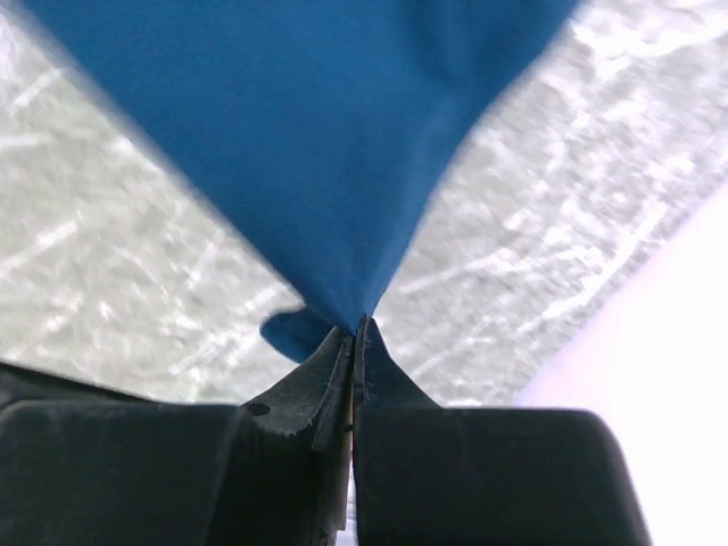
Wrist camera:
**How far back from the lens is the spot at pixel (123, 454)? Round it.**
Approx. 3 centimeters.

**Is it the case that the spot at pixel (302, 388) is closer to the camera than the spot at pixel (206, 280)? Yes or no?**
Yes.

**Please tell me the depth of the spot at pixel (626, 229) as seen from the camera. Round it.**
Approx. 35 centimeters.

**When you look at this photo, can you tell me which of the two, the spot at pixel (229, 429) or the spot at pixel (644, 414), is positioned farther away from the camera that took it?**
The spot at pixel (644, 414).

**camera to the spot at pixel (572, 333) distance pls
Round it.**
Approx. 40 centimeters.

